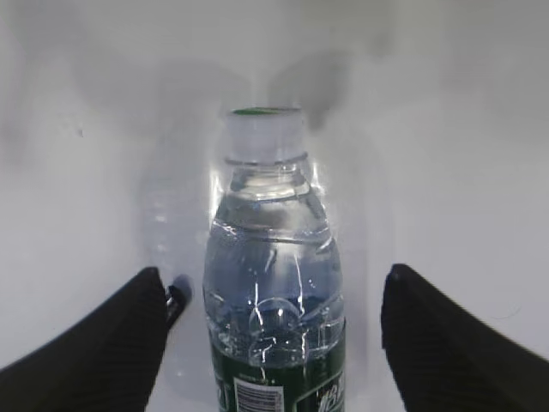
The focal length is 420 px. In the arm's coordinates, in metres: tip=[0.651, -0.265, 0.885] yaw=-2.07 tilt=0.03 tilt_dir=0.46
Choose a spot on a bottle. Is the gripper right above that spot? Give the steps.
Bottle: at (273, 299)
Going straight down, the gripper lands at: (272, 217)
Gap right in the picture ≈ 0.001 m
Gap up in the picture ≈ -0.029 m
Picture right, in the arm's axes = (cos(yaw), sin(yaw)) = (cos(-2.07), sin(-2.07)) = (-0.479, -0.878)
Picture up, in the arm's axes = (-sin(yaw), cos(yaw)) = (0.878, -0.479)
Move = gap right · picture right + gap up · picture up = 0.001 · (-0.479, -0.878) + (-0.029) · (0.878, -0.479) = (-0.026, 0.013) m
New position = tip + move = (0.651, -0.265) + (-0.026, 0.013) = (0.625, -0.252) m
Distance to move = √((-0.026)² + 0.013²) = 0.029 m
Lined up (within 0.02 m)? 0.029 ≥ 0.02, so no
